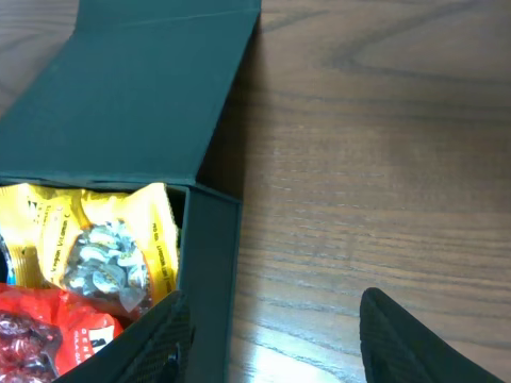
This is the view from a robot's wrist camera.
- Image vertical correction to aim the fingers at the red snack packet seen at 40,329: Down
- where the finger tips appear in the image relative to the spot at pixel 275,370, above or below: Above
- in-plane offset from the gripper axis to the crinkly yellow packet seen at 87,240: 5.1 inches left and 2.5 inches down
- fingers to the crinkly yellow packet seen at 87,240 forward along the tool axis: 5.2 inches
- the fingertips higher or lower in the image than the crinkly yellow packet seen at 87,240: Lower
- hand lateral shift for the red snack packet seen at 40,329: 6.0 inches left
